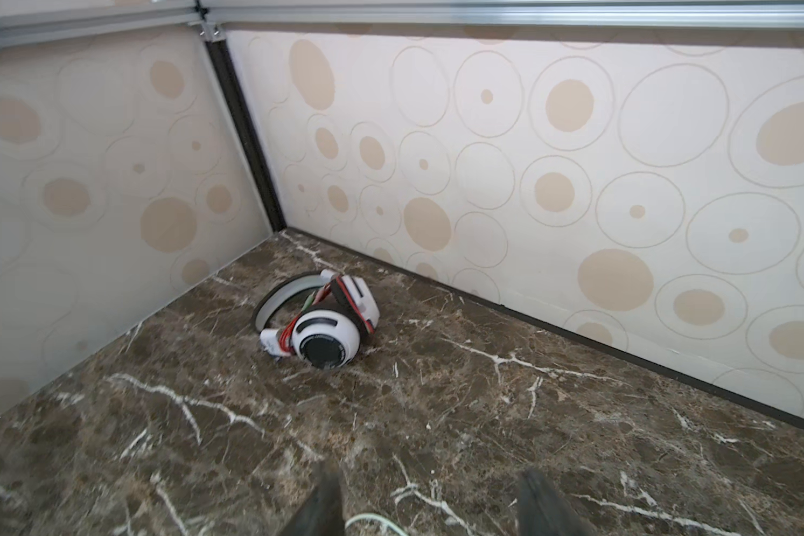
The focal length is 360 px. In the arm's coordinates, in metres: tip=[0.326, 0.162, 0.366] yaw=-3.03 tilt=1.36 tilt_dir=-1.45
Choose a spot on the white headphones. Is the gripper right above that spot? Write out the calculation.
White headphones: pixel (330, 327)
Spot straight below the gripper: below the picture
Offset right in the picture ≈ -0.150 m
Offset up in the picture ≈ 0.323 m
Picture right, in the arm's axes = (cos(yaw), sin(yaw)) = (cos(-3.03), sin(-3.03)) = (-0.994, -0.111)
Picture up, in the arm's axes = (-sin(yaw), cos(yaw)) = (0.111, -0.994)
Move = offset right × picture right + offset up × picture up = -0.150 × (-0.994, -0.111) + 0.323 × (0.111, -0.994) = (0.185, -0.304) m
Target = tip + move = (0.326, 0.162) + (0.185, -0.304) = (0.511, -0.142) m
Length of the move = √(0.185² + (-0.304)²) = 0.356 m
Lined up (within 0.02 m)? 0.356 ≥ 0.02, so no
